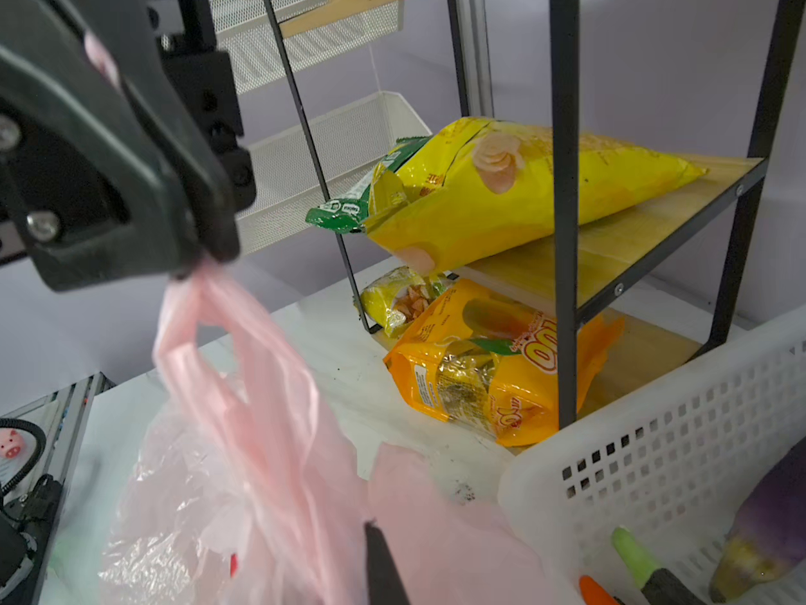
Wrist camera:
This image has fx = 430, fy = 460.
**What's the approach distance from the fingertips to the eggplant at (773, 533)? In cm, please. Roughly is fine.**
The approach-axis offset between the TCP and the eggplant at (773, 533) is 10 cm.

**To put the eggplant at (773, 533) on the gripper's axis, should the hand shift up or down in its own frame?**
In the gripper frame, the vertical direction toward the eggplant at (773, 533) is down.

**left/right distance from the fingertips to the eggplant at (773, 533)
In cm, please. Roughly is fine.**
The side-to-side move that centers the gripper on the eggplant at (773, 533) is 26 cm right.

